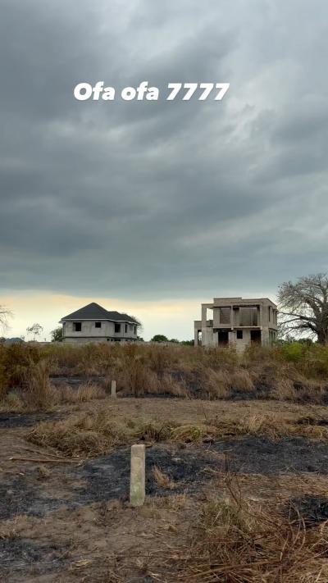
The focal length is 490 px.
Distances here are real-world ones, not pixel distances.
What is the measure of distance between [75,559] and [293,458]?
421 centimetres

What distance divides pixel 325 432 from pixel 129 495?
4771 mm

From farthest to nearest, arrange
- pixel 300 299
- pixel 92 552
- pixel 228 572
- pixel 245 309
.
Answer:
pixel 245 309, pixel 300 299, pixel 92 552, pixel 228 572

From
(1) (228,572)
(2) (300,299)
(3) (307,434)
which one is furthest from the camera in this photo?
(2) (300,299)

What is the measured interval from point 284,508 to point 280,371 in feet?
42.1

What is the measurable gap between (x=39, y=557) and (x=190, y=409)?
7853 millimetres

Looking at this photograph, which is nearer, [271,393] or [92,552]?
[92,552]

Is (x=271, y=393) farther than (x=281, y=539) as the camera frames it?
Yes

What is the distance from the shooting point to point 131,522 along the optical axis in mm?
4770

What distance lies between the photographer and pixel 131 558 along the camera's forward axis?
398 centimetres

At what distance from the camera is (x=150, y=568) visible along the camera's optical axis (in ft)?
12.5

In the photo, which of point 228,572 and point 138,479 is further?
point 138,479

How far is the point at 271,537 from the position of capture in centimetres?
391

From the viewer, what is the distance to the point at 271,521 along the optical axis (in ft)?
14.0

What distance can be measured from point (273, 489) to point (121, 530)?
80.0 inches

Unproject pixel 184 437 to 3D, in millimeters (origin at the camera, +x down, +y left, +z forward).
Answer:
(2401, -344, 8125)

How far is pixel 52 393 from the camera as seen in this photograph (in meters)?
12.4

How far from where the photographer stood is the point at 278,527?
4.06 m

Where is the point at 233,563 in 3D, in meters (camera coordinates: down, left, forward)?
(1.94, -0.49, 3.51)

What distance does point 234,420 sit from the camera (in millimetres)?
9328

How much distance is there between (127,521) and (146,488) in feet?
3.39

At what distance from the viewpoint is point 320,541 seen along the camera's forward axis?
12.5ft

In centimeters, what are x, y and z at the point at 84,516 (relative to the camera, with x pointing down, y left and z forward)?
(225, 79, 494)
